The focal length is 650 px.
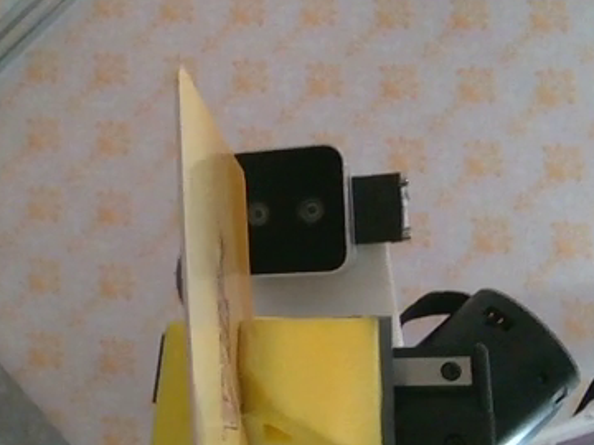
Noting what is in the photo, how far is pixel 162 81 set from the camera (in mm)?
845

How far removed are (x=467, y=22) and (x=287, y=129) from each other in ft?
0.860

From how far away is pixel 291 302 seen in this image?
203mm

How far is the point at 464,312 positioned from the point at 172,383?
6.79 inches

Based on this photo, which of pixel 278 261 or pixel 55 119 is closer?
pixel 278 261

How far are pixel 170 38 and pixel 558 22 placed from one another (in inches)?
19.27

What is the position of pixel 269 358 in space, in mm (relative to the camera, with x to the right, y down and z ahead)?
(-5, 25, 118)

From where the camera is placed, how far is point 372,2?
847 mm

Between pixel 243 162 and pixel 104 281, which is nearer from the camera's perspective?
pixel 243 162

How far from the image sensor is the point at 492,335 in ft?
0.857

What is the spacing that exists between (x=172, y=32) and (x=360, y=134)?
0.283 metres

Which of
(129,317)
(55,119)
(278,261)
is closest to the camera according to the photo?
(278,261)

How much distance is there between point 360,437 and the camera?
0.396ft

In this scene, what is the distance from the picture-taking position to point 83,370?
78.3 centimetres

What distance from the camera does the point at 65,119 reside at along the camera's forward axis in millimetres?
842

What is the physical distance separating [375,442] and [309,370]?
1.9 centimetres

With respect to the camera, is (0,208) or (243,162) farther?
(0,208)

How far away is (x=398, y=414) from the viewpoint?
189mm

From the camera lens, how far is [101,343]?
0.788m

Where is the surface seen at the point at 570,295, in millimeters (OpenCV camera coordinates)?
(319, 87, 772)

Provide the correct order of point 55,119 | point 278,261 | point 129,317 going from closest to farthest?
point 278,261
point 129,317
point 55,119

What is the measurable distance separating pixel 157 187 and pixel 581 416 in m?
0.562

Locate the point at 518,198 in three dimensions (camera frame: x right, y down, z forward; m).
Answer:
(0.265, -0.028, 0.794)
